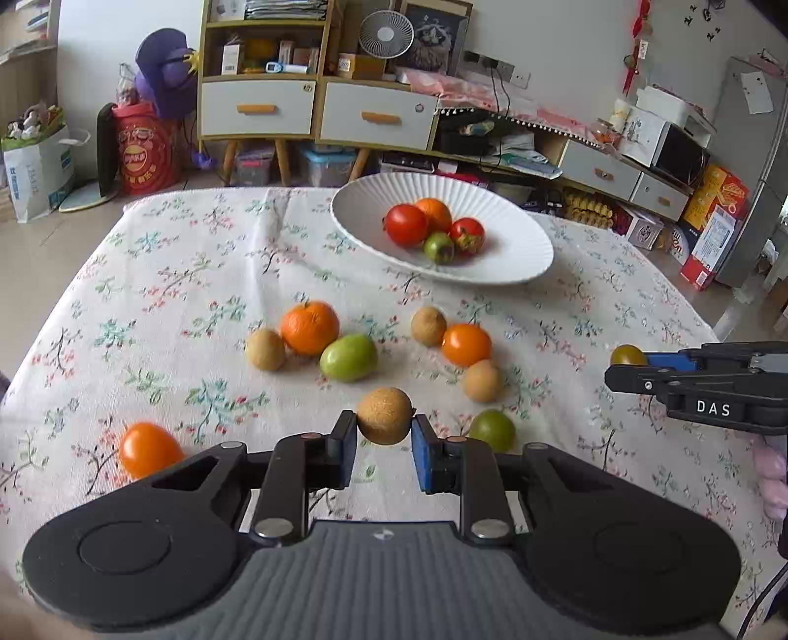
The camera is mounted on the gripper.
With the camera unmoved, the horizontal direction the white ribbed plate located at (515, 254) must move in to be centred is left.
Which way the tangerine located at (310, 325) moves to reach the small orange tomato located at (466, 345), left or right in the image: right.
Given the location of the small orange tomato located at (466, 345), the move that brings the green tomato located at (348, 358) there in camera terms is 7.5 centimeters right, 0.7 centimeters up and 2.3 centimeters forward.
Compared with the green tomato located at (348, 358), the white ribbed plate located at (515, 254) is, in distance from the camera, farther.
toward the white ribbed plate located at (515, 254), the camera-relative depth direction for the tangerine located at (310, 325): farther
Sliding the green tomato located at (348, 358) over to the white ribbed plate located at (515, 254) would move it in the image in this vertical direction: up.
